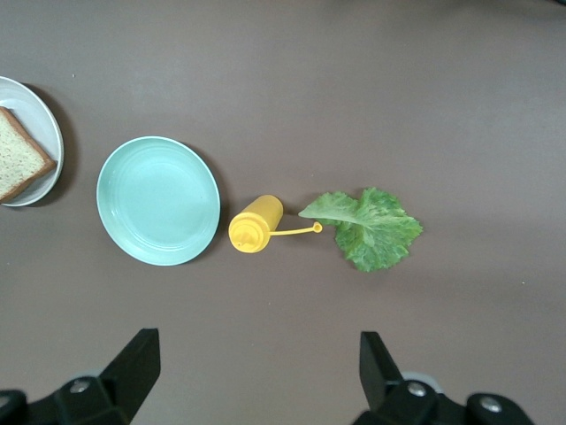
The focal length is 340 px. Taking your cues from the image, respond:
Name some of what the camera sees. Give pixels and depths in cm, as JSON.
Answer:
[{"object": "mint green plate", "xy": [157, 200], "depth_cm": 53.7}, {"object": "yellow squeeze bottle", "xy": [255, 224], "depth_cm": 37.5}, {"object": "slice", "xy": [19, 165], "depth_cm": 53.0}, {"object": "ruffled green lettuce leaf", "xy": [372, 227], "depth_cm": 48.8}]

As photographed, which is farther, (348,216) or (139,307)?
(139,307)

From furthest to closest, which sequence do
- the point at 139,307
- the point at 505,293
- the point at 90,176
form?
the point at 139,307 > the point at 90,176 > the point at 505,293

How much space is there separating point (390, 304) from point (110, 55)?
1.861ft

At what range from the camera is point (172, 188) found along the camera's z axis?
530 mm

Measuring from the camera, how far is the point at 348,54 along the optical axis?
0.463 metres

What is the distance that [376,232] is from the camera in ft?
1.606

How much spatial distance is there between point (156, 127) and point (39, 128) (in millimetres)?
194

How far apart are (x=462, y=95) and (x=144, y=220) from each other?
1.643ft

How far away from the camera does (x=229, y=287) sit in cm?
55.9

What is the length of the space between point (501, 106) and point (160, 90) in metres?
0.479

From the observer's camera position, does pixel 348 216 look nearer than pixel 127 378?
No

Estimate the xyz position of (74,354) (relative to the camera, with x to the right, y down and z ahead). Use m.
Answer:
(-0.391, 0.261, 0.630)

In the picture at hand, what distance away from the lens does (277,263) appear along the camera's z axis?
53.9 centimetres

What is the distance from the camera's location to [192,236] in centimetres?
53.7

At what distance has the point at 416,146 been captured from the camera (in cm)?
47.5

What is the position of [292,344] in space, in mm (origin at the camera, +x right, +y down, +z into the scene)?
(12, 217, 565)

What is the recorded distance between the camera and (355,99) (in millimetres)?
473
